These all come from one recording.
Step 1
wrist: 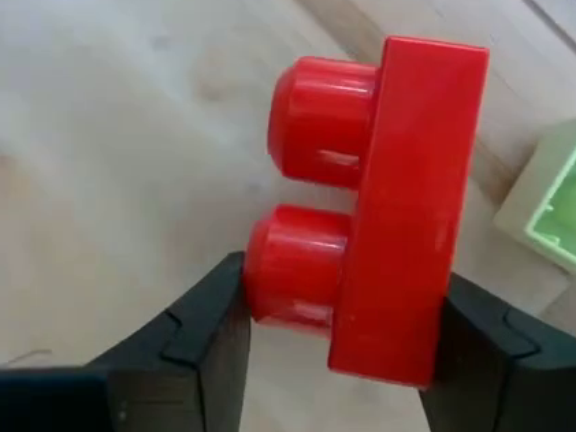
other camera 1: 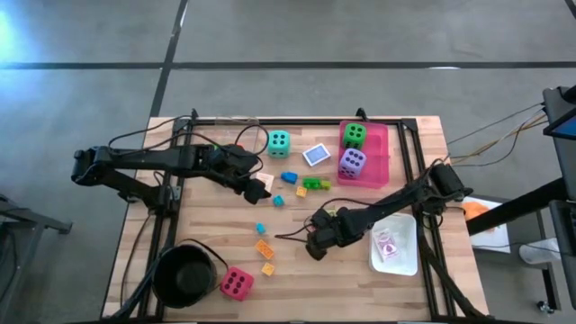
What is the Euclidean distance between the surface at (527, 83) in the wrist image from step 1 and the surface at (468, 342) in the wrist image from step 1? 8.3 centimetres.
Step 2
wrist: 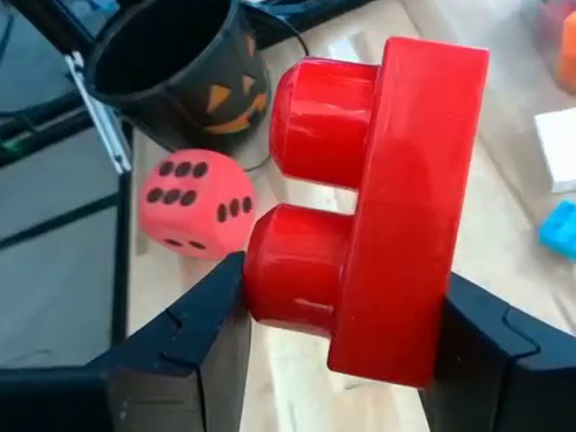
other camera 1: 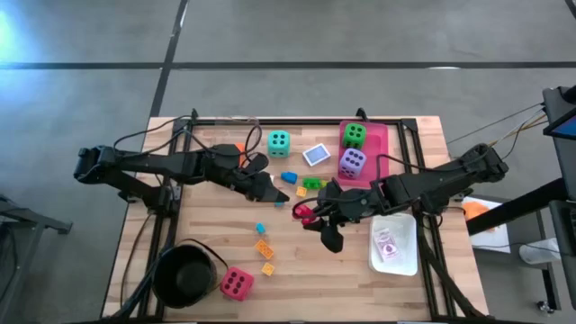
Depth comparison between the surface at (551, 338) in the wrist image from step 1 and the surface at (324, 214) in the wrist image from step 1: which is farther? The surface at (324, 214) in the wrist image from step 1.
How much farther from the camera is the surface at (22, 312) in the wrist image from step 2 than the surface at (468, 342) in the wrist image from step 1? 163.7 centimetres.
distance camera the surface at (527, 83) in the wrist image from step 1 11.9 centimetres.
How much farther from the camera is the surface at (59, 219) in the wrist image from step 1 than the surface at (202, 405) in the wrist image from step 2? 6.8 centimetres.
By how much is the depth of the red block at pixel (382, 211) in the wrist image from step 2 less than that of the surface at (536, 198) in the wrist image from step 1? 2.2 centimetres.
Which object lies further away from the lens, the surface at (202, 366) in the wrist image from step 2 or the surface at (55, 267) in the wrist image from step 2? The surface at (55, 267) in the wrist image from step 2.
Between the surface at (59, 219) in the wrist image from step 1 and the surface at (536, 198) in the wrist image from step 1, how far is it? 12.7 centimetres.
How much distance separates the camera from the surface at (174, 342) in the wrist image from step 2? 6.5 centimetres.
